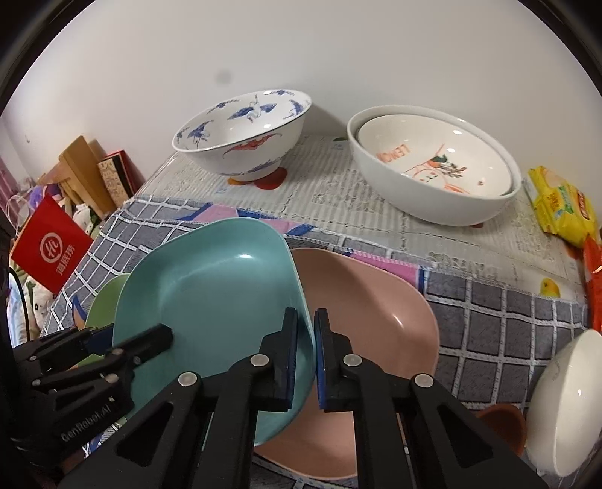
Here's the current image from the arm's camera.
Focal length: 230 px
For the spot at (x=145, y=161) and the spot at (x=374, y=302), whose distance to the camera is larger? Answer in JSON.

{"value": "spot at (x=145, y=161)"}

From where this photo was taken, how far away is the spot at (x=146, y=355) in centimetres? Answer in JSON.

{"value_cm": 10.8}

How distant is the spot at (x=352, y=107) from the spot at (x=374, y=302) in centimetres? Answer in JSON.

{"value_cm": 27.9}

Tell me how far it is between the spot at (x=445, y=228) and the spot at (x=398, y=225). Answer in centimetres. Answer in JSON.

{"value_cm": 5.0}

distance from camera to the spot at (x=150, y=173) in centimetres? Answer in JSON.

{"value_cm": 52.1}

Distance from the spot at (x=146, y=355) to the spot at (x=150, y=173) in centimetres? Answer in JSON.

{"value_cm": 61.2}

Find which of the spot at (x=398, y=225) and the spot at (x=352, y=107) lies farther from the camera. Answer in JSON.

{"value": "spot at (x=352, y=107)"}

